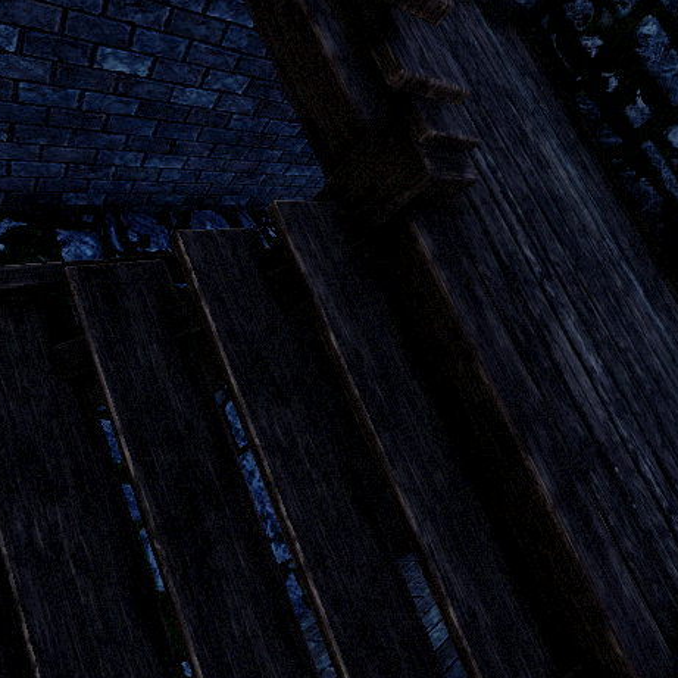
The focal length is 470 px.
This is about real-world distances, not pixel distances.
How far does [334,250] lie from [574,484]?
126 centimetres

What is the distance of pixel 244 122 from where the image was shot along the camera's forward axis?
4053 mm

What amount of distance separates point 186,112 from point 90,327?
274 cm

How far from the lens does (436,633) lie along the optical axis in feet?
9.09

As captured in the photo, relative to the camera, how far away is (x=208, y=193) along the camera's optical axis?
15.8ft

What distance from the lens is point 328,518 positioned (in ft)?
5.20

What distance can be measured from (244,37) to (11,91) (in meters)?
1.53

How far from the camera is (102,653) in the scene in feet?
4.74

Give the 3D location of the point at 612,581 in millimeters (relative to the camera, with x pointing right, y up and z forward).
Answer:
(960, -847, 1639)

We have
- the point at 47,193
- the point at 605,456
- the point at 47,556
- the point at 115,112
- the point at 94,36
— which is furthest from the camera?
the point at 47,193

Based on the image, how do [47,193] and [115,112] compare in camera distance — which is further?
[47,193]

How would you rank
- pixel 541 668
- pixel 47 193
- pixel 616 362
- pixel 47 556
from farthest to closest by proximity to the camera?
pixel 47 193
pixel 616 362
pixel 541 668
pixel 47 556

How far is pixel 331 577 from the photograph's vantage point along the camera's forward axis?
1.51 metres

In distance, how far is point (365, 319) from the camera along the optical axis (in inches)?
70.4

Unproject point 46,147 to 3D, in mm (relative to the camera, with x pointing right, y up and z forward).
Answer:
(-2139, 1406, 3484)

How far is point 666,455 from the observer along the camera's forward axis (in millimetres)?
2399

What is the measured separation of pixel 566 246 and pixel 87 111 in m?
3.34

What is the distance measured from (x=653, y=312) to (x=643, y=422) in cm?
115

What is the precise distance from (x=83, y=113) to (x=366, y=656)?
368 cm

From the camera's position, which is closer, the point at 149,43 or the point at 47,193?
the point at 149,43

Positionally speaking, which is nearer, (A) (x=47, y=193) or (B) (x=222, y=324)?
(B) (x=222, y=324)

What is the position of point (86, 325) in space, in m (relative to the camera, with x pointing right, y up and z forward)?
(-0.84, 0.05, 1.59)

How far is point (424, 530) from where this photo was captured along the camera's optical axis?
1558mm
